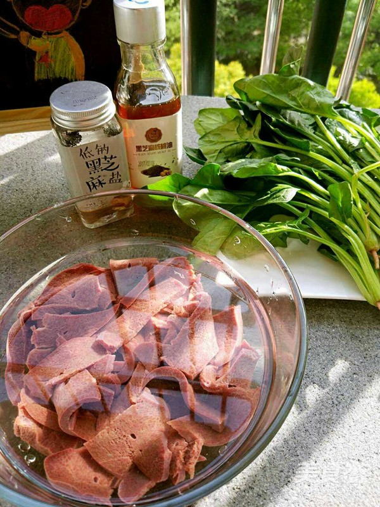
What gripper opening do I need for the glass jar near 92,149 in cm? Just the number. 4.6
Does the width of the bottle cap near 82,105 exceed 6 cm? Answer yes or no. no
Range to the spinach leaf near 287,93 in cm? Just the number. 53.8
